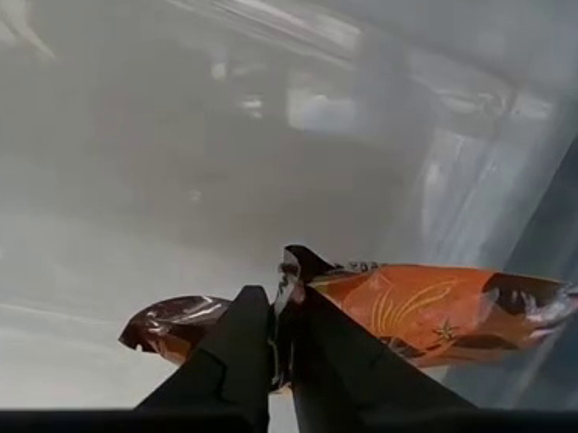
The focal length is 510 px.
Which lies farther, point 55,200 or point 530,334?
point 55,200

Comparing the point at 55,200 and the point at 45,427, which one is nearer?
the point at 45,427

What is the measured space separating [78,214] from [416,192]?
0.127 m

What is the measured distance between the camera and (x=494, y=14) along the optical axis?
18.5 centimetres

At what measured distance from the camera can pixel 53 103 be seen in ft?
0.486

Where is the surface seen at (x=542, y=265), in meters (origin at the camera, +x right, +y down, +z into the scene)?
(0.113, 0.022, 0.240)

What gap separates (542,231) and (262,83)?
0.143m

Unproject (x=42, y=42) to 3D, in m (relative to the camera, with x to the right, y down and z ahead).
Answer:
(-0.072, -0.051, 0.141)

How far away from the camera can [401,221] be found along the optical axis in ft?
0.678

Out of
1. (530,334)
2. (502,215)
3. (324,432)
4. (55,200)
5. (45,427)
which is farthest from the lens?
(502,215)

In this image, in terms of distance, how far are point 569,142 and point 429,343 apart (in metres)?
0.135

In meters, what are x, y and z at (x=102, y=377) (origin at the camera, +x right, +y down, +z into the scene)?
(-0.074, 0.064, 0.191)

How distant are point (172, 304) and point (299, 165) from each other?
81mm

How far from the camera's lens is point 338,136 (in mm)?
183

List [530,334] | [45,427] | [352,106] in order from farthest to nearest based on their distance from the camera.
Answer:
[352,106] → [530,334] → [45,427]

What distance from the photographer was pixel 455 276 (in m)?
0.127

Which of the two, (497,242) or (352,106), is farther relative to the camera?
(497,242)

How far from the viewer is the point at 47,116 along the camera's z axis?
149 mm

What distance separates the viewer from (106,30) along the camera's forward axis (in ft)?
0.477

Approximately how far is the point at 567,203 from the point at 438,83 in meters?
0.088

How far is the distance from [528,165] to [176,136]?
14.3cm

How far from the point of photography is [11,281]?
16.4cm

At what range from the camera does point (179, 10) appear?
150 millimetres
